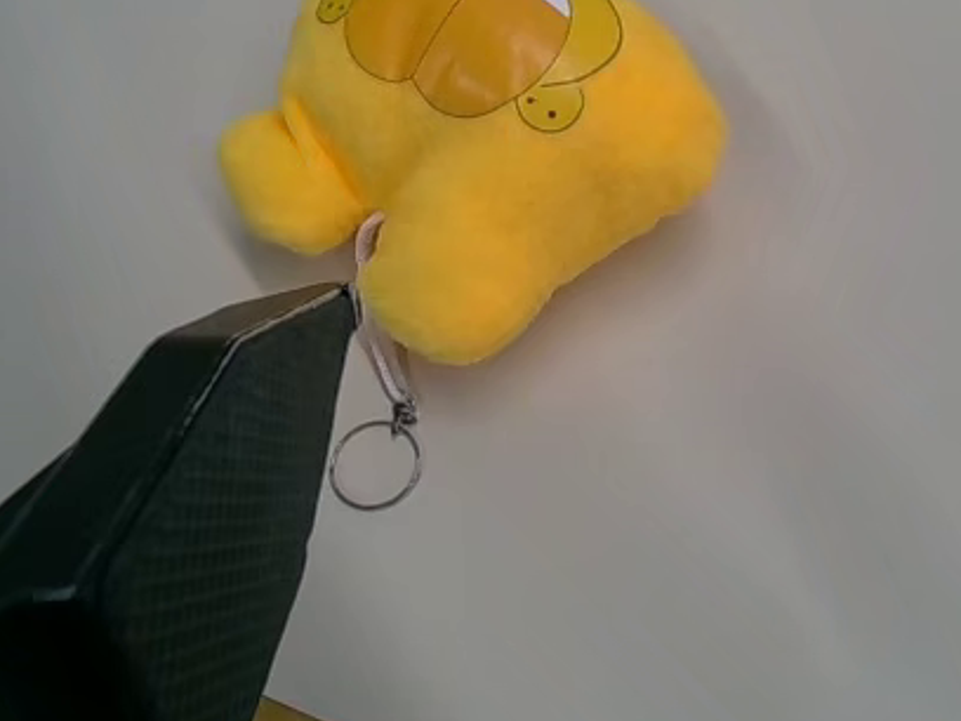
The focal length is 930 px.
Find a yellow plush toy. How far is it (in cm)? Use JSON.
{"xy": [481, 93], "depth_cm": 20.5}
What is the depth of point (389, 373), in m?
0.235
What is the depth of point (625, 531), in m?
0.219
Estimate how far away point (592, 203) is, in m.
0.211
